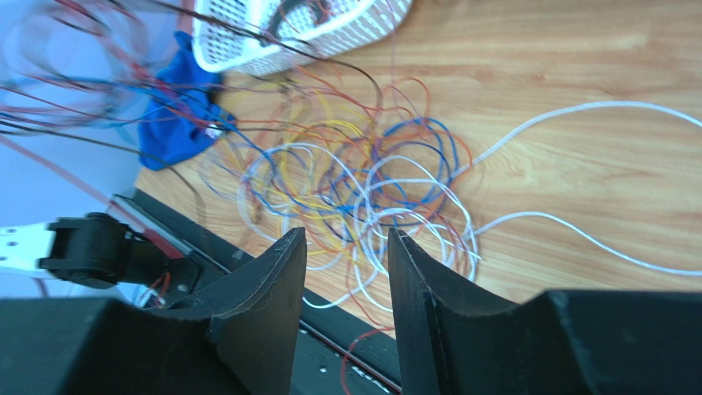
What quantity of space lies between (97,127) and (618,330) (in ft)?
2.819

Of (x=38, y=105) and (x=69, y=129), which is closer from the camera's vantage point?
(x=38, y=105)

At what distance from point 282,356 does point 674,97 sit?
314mm

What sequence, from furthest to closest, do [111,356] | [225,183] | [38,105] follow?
[38,105] > [225,183] > [111,356]

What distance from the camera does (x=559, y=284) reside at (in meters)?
0.255

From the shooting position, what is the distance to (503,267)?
280 mm

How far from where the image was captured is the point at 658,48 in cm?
26.3

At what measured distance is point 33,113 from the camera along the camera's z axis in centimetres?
62.4

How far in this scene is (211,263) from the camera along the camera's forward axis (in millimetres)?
496

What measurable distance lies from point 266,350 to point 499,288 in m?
0.243

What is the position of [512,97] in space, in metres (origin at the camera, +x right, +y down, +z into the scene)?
(0.150, -0.089, 0.317)

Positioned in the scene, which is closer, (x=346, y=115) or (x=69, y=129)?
(x=346, y=115)

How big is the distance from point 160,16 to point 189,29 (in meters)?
0.091

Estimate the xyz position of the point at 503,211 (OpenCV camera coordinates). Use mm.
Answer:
(130, 13, 292)

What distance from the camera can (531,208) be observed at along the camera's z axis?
28.1 cm

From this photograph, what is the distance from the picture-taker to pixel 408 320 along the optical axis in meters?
0.092

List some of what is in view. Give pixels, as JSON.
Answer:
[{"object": "white strand", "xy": [576, 109]}, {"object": "cables", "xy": [362, 189]}]

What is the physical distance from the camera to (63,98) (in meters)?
0.648
